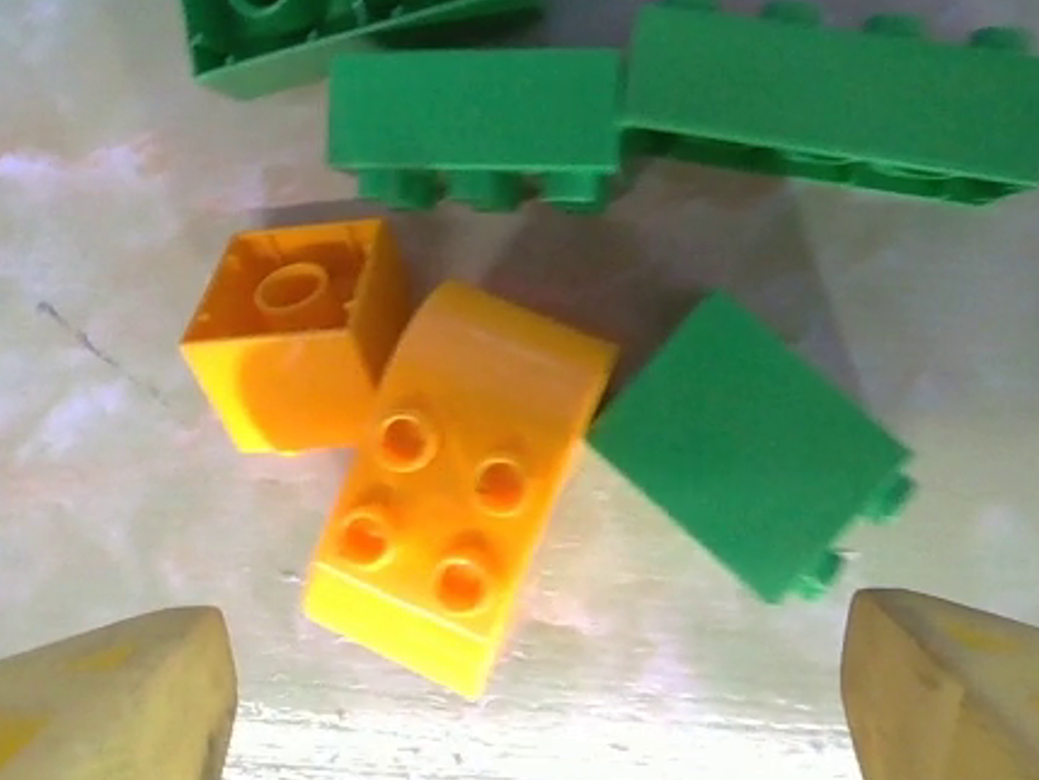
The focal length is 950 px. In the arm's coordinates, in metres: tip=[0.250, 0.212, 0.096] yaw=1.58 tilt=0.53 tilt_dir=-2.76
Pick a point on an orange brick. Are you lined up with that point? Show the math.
Orange brick: pixel (490, 393)
Spot straight below the gripper: (628, 493)
Error right in the picture: about -0.017 m
Error up in the picture: about 0.021 m
Picture right, in the arm's axes = (cos(yaw), sin(yaw)) = (cos(1.58), sin(1.58)) = (-0.009, 1.000)
Picture up, in the arm's axes = (-sin(yaw), cos(yaw)) = (-1.000, -0.009)
Move = error right * picture right + error up * picture up = -0.017 * (-0.009, 1.000) + 0.021 * (-1.000, -0.009) = (-0.021, -0.017) m
Target = tip + move = (0.250, 0.212) + (-0.021, -0.017) = (0.229, 0.195) m
Distance to move = sqrt((-0.021)^2 + (-0.017)^2) = 0.027 m
Lined up (within 0.02 m)? 0.027 >= 0.02, so no
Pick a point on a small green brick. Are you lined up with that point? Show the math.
Small green brick: pixel (490, 129)
Spot straight below the gripper: (628, 493)
Error right in the picture: about -0.017 m
Error up in the picture: about 0.063 m
Picture right, in the arm's axes = (cos(yaw), sin(yaw)) = (cos(1.58), sin(1.58)) = (-0.009, 1.000)
Picture up, in the arm's axes = (-sin(yaw), cos(yaw)) = (-1.000, -0.009)
Move = error right * picture right + error up * picture up = -0.017 * (-0.009, 1.000) + 0.063 * (-1.000, -0.009) = (-0.063, -0.018) m
Target = tip + move = (0.250, 0.212) + (-0.063, -0.018) = (0.187, 0.194) m
Distance to move = sqrt((-0.063)^2 + (-0.018)^2) = 0.066 m
Lined up (within 0.02 m)? 0.066 >= 0.02, so no
